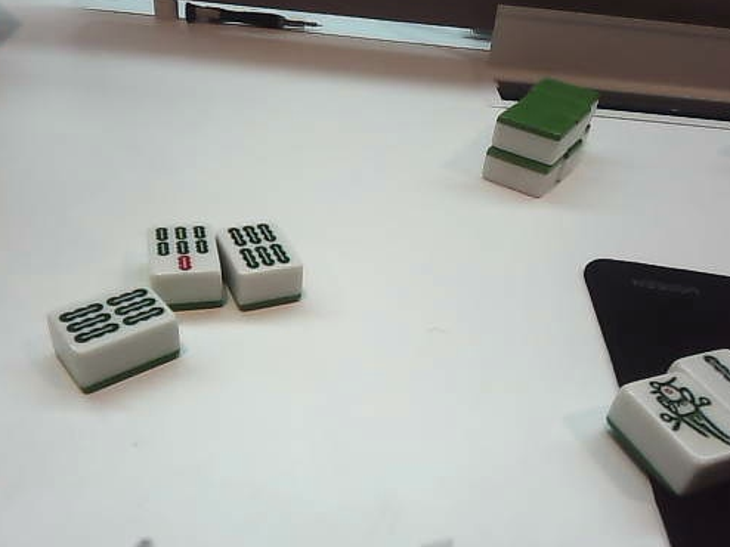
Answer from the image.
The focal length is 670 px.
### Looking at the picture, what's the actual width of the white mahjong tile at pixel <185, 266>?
3.2 centimeters

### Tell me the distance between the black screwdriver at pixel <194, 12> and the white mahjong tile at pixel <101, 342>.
51.8 centimeters

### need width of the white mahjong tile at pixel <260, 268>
3.6 centimeters

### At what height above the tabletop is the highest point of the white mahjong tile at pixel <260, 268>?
2.3 centimeters

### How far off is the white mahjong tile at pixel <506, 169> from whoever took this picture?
44.8 centimeters

